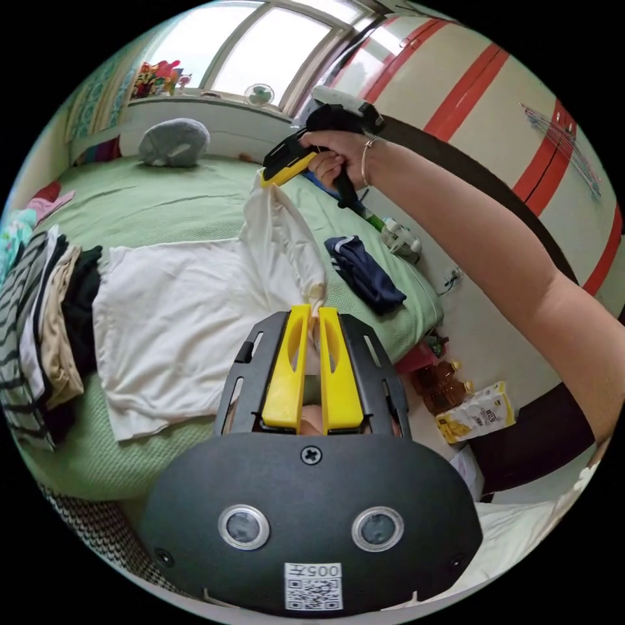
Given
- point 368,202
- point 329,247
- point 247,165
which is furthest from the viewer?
point 368,202

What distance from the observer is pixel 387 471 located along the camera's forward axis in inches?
1.61

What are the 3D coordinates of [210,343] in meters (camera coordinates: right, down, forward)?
(-0.157, 0.040, 0.246)

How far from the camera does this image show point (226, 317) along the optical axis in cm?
28.1

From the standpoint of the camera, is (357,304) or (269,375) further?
(357,304)

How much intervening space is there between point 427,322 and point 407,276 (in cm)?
21.2

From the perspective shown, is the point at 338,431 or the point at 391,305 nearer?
the point at 338,431

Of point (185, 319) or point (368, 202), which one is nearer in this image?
point (185, 319)

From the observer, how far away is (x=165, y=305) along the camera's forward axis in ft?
0.766

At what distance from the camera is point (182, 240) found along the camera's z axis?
31.9cm

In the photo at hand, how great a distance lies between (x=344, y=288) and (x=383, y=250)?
1.547ft

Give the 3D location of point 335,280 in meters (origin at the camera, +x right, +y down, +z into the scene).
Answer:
(0.052, -0.093, 0.464)

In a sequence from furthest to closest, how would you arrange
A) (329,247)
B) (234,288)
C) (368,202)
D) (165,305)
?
(368,202) > (329,247) > (234,288) > (165,305)

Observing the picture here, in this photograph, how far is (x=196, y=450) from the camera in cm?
4.3

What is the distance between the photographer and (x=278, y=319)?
105 millimetres

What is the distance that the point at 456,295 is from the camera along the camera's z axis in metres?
0.871

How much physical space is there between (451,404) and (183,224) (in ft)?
4.948

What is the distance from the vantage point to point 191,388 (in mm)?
199

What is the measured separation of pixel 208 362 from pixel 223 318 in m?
0.080

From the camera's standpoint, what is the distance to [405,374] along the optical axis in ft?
3.485

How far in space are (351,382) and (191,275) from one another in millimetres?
341

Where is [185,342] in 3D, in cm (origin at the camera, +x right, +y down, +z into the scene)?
(-19.0, 3.7, 22.5)

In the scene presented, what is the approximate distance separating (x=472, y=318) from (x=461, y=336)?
0.424 feet
